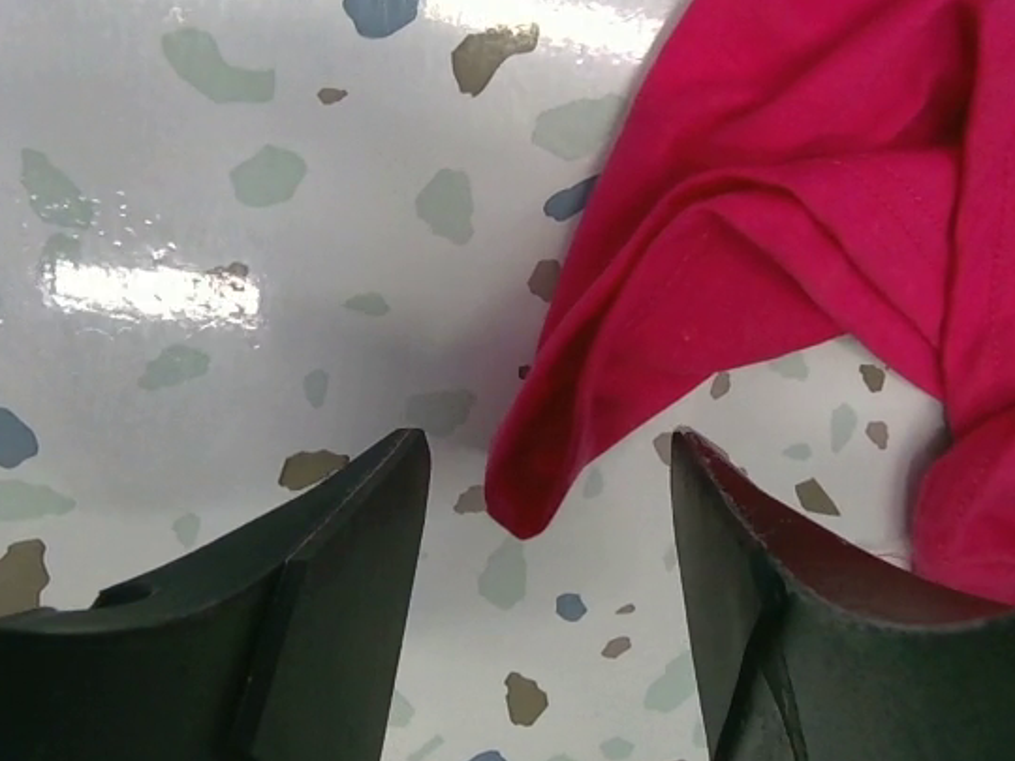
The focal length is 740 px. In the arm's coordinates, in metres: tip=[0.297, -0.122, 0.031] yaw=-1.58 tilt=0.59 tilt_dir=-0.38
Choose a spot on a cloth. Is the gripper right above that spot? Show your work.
Cloth: at (899, 136)
Spot straight below the gripper: (538, 428)
Error right in the picture ≈ 0.083 m
Error up in the picture ≈ 0.060 m
Picture right, in the arm's axes = (cos(yaw), sin(yaw)) = (cos(-1.58), sin(-1.58)) = (-0.009, -1.000)
Picture up, in the arm's axes = (-sin(yaw), cos(yaw)) = (1.000, -0.009)
Move = error right × picture right + error up × picture up = 0.083 × (-0.009, -1.000) + 0.060 × (1.000, -0.009) = (0.059, -0.084) m
Goal = tip + move = (0.297, -0.122) + (0.059, -0.084) = (0.356, -0.206) m
Distance to move = √(0.059² + (-0.084)²) = 0.103 m
Lined up (within 0.02 m)? 0.103 ≥ 0.02, so no
